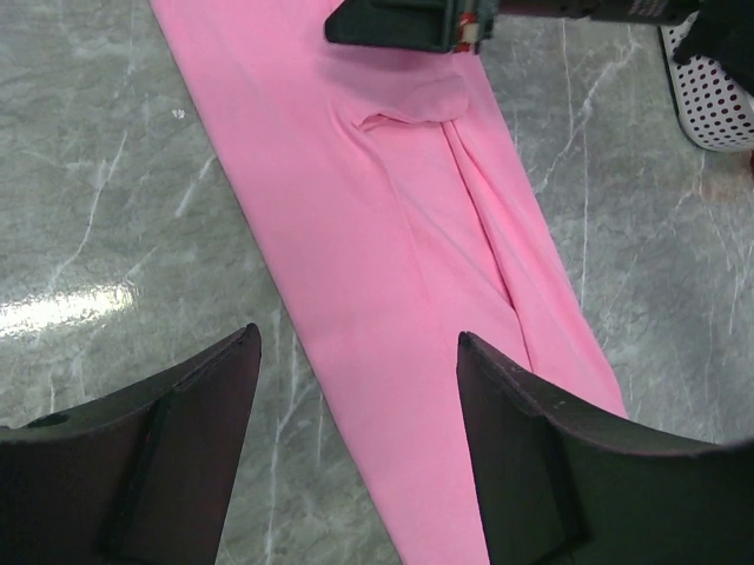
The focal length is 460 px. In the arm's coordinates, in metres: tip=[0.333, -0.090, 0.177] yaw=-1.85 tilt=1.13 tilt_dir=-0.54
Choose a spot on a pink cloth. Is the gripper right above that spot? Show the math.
Pink cloth: pixel (370, 161)
Going straight down, the gripper lands at: (247, 353)
Offset right in the image ≈ 0.080 m
Offset up in the image ≈ 0.143 m
Image right, in the arm's axes = (cos(yaw), sin(yaw)) = (cos(-1.85), sin(-1.85)) = (-0.276, -0.961)
Image up, in the arm's axes = (-sin(yaw), cos(yaw)) = (0.961, -0.276)
Move = offset right × image right + offset up × image up = 0.080 × (-0.276, -0.961) + 0.143 × (0.961, -0.276) = (0.115, -0.116) m
Goal = tip + move = (0.333, -0.090) + (0.115, -0.116) = (0.448, -0.206) m
Length of the move = √(0.115² + (-0.116)²) = 0.163 m
Lined up (within 0.02 m)? 0.163 ≥ 0.02, so no
